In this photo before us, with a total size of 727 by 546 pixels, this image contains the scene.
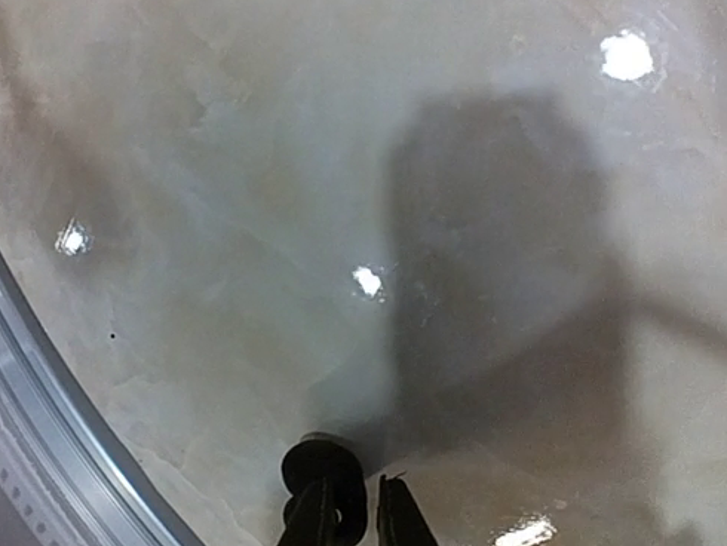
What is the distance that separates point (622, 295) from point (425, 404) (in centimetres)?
4.4

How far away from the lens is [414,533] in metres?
0.074

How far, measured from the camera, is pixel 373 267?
9.7 centimetres

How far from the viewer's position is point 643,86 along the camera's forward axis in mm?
70

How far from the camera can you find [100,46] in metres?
0.111

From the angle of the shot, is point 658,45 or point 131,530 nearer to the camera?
point 658,45

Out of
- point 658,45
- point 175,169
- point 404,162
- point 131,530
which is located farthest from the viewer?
point 131,530

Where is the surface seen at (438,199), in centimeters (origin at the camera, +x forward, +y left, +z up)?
(8.9, -1.3, 1.3)

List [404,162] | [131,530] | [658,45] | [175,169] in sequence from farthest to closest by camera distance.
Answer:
[131,530] > [175,169] > [404,162] > [658,45]

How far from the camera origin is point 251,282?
10.8 centimetres

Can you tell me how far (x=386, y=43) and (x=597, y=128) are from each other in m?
0.040

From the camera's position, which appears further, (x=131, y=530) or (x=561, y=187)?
(x=131, y=530)

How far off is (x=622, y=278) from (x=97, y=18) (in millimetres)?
136

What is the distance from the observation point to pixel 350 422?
108mm

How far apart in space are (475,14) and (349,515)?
0.105m

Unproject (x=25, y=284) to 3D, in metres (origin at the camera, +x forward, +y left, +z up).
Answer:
(0.147, 0.115, -0.006)

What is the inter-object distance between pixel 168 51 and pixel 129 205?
4.0 cm

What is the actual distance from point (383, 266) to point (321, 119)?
30 millimetres

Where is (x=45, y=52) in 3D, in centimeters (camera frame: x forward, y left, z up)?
(12.0, 9.5, 6.4)

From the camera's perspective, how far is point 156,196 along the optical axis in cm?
11.3

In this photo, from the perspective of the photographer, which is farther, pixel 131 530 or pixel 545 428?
pixel 131 530

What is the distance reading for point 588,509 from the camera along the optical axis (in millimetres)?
92

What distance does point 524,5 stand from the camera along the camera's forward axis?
74mm
